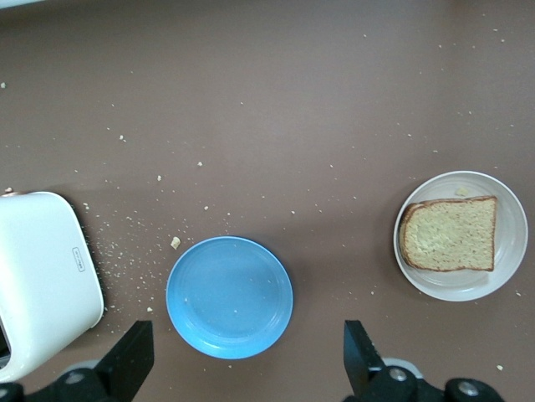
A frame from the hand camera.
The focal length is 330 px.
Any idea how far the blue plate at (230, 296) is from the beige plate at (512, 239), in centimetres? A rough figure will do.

44

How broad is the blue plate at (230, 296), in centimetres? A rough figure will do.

20

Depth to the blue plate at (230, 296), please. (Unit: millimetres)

519

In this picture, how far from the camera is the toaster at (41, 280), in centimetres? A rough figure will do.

41

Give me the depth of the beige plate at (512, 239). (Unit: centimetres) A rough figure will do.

49

